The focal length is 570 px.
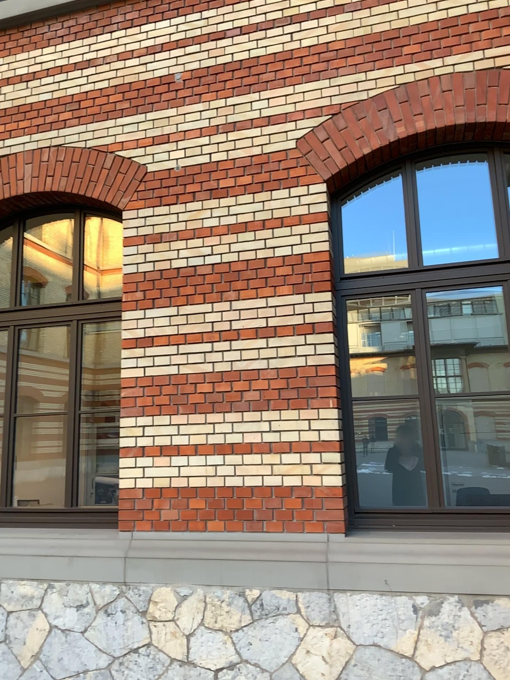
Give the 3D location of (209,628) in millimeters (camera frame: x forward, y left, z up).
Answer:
(3582, 284, -1799)

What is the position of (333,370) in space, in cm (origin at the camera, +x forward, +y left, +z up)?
(377, -52, -20)

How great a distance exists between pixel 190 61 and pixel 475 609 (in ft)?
13.9

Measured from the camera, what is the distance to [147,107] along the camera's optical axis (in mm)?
4521

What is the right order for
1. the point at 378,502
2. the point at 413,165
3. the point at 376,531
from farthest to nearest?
the point at 413,165
the point at 378,502
the point at 376,531

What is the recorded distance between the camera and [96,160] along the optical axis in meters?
4.49

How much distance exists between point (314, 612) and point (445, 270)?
2.36 meters

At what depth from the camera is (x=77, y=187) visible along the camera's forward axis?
4550mm

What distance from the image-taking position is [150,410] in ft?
13.2

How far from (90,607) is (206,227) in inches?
107

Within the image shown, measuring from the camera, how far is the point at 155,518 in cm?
391

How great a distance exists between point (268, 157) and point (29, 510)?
10.7 ft

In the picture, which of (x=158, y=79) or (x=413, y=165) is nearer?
(x=413, y=165)

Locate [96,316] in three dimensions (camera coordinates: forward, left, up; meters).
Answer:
(4.57, 1.27, 0.19)

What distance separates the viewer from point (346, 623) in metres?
3.38

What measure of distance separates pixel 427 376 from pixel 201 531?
1.82 m

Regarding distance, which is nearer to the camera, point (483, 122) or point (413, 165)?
point (483, 122)

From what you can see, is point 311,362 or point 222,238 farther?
point 222,238

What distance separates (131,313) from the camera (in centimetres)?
420

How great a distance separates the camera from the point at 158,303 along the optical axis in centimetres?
414

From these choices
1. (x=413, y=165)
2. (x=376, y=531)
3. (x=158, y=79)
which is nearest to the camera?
(x=376, y=531)

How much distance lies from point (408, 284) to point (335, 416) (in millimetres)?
1052

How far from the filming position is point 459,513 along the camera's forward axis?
3630mm
